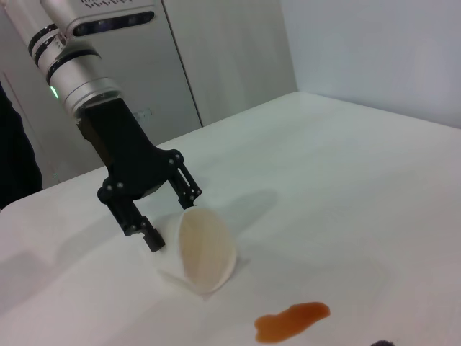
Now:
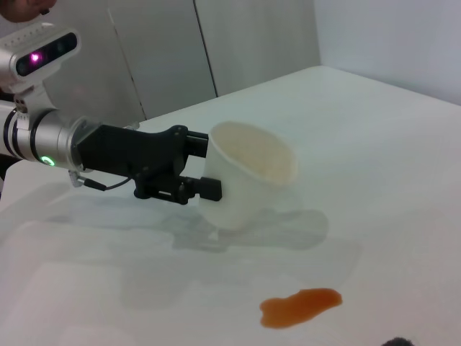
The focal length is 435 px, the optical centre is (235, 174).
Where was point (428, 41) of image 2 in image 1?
[394, 63]
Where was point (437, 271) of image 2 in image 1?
[415, 277]
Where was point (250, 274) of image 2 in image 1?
[243, 295]
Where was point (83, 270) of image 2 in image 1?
[84, 305]
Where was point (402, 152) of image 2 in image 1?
[377, 168]
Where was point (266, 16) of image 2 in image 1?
[243, 47]
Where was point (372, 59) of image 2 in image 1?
[345, 83]
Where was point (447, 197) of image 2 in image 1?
[421, 207]
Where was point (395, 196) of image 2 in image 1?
[374, 210]
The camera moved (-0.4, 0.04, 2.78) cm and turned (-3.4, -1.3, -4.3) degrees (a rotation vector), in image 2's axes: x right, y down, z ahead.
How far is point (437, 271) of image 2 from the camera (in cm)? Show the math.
Match in image 1: (415, 277)
Lens distortion: small
Without the rotation = (415, 277) rotated by (3.4, 1.3, 4.3) degrees = (417, 264)
Disparity in x = 417 - 437 = -20 px
Pixels from centre = 417 - 235 = 182 px
Depth = (focal length · move right - pixels from centre · move ahead) / disparity = (435 · (-0.4) - 182 · 2.78) / (-20) = (-174 - 505.96) / (-20) = -679.96 / (-20) = 34.0 cm
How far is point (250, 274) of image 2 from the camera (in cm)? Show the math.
Match in image 1: (243, 295)
Lens distortion: small
Without the rotation = (243, 295) rotated by (3.4, 1.3, 4.3) degrees = (245, 268)
Disparity in y = 268 - 274 = -6 px, too small to triangulate
Estimated depth ≈ 37.2 cm
